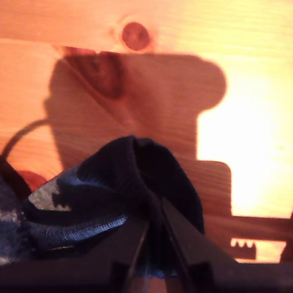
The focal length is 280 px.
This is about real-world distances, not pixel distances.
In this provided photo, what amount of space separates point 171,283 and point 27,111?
118mm

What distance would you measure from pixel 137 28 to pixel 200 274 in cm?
12.3

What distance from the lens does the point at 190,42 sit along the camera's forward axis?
0.463ft

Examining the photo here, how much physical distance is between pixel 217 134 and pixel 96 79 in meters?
0.071

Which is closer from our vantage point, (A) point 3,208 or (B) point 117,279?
(B) point 117,279

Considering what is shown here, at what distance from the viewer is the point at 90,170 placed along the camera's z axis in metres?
0.132

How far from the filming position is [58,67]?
153 millimetres

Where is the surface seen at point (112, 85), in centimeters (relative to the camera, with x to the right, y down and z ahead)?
(-1.8, -3.3, 14.9)

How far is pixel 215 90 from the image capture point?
0.463 feet

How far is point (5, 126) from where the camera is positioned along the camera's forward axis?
0.160 m

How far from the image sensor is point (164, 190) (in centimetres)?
11.9

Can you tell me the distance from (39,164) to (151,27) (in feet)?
0.316

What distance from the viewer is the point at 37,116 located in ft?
0.515

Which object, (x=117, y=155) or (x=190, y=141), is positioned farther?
(x=190, y=141)

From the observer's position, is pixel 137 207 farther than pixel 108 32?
No

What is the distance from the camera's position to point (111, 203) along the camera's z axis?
0.129 meters

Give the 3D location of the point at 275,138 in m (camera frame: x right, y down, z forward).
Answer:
(0.065, -0.004, 0.138)
